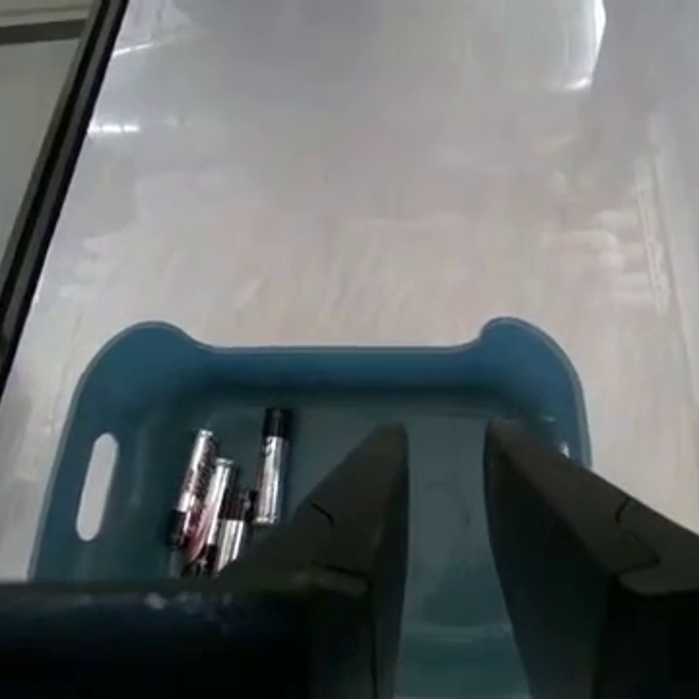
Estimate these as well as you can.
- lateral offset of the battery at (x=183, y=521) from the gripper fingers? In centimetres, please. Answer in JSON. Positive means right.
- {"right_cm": -8.2}
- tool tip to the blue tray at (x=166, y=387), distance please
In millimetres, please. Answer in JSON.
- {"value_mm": 145}
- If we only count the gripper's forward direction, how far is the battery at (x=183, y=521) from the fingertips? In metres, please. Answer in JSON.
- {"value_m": 0.090}
